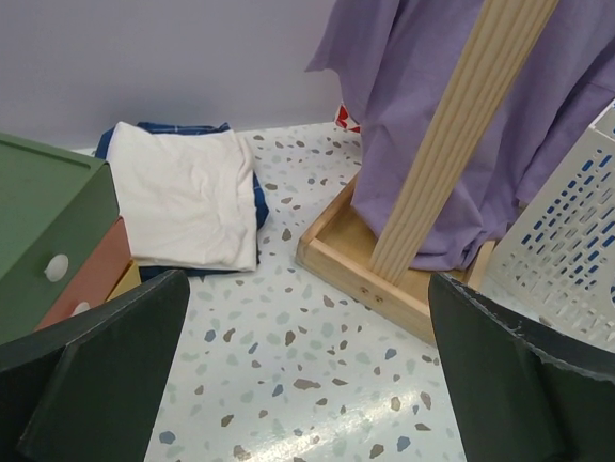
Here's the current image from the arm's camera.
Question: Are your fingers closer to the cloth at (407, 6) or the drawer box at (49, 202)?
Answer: The drawer box.

